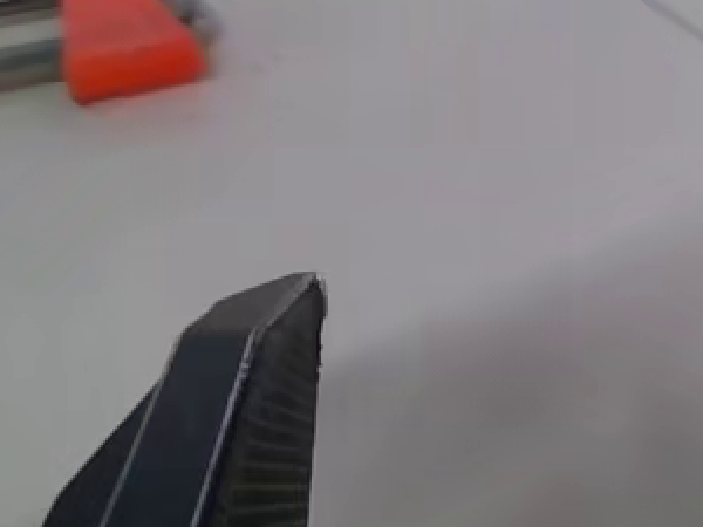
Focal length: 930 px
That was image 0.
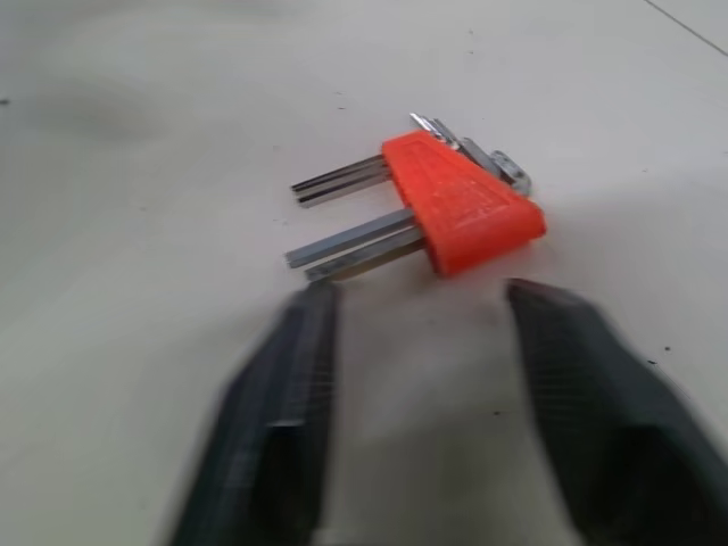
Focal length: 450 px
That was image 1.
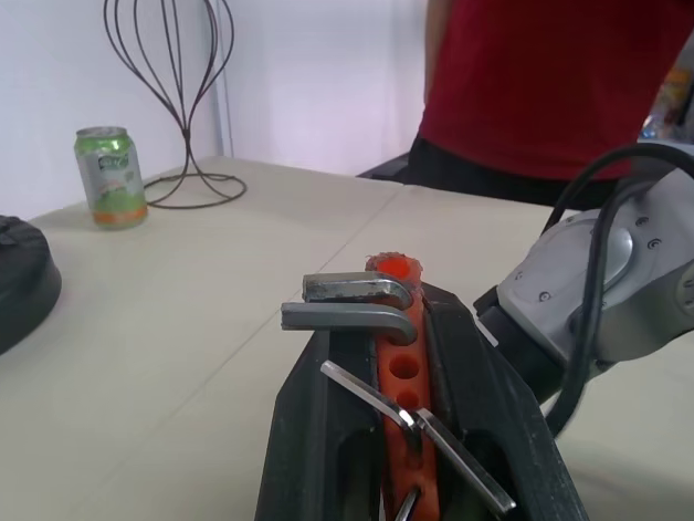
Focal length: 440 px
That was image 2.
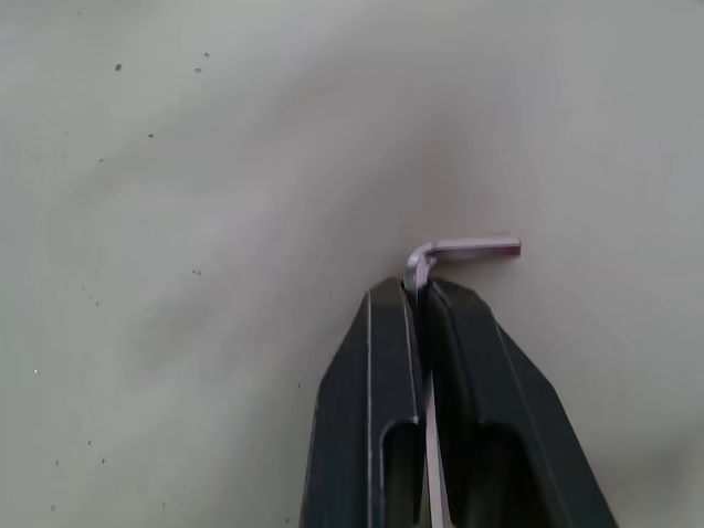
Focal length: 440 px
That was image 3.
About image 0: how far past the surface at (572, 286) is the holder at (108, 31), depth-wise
2.0 inches
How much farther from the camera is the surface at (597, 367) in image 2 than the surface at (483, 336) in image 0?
1.7 inches
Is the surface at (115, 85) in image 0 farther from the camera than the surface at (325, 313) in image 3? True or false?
true
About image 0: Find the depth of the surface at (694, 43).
8.7 inches
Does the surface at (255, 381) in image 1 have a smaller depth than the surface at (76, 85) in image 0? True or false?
true
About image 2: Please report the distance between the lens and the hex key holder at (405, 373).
2.9 inches
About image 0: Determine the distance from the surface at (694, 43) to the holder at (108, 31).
5.4 inches
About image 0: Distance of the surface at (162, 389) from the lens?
2.9 inches
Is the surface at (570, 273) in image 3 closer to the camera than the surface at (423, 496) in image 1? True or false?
false
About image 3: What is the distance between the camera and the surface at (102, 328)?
3.9 inches
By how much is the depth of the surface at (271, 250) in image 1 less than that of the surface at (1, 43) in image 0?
4.1 inches
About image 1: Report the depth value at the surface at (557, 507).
2.7 inches
